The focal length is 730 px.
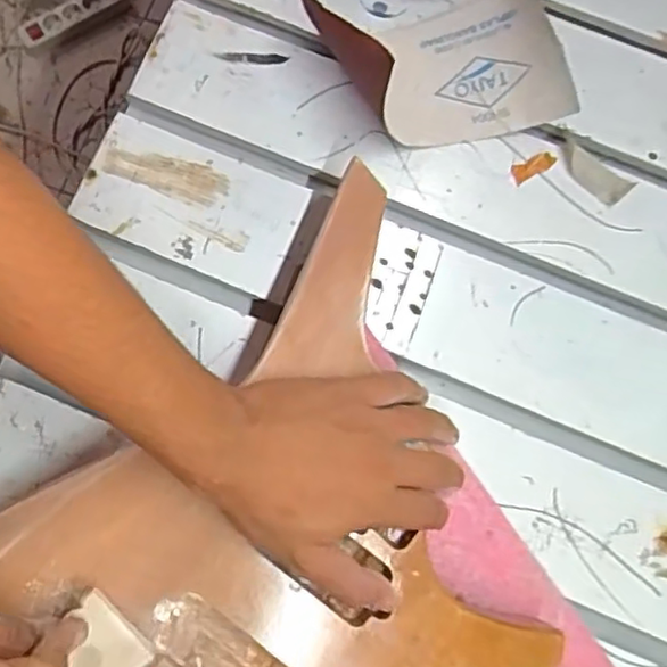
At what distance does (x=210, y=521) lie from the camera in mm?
421

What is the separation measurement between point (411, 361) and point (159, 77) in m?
0.275

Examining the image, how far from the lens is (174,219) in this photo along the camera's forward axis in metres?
0.500

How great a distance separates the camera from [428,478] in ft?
1.429

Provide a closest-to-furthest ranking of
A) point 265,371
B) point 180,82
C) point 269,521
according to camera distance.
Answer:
point 269,521
point 265,371
point 180,82

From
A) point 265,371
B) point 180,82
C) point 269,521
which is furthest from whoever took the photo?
point 180,82

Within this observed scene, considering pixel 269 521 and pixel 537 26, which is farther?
pixel 537 26

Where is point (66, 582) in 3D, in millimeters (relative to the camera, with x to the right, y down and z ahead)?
(-151, 140, 406)

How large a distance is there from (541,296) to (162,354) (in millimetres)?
298

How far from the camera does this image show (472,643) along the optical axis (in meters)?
0.435

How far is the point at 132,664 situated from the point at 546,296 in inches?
14.01

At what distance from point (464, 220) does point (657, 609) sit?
0.277 metres

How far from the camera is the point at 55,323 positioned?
11.43 inches

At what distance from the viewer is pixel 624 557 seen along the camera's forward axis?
51.7 centimetres

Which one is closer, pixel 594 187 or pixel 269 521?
pixel 269 521

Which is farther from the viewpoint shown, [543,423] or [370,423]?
[543,423]

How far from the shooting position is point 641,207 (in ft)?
1.826

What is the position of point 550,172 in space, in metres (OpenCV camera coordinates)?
(0.155, -0.119, 0.550)

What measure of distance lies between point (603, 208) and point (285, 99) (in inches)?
9.59

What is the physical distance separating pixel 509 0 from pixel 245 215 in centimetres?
24.9

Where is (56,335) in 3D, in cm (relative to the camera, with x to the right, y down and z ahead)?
(-11.7, 0.1, 29.4)

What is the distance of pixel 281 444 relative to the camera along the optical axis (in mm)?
399

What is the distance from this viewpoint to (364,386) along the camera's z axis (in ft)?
1.421
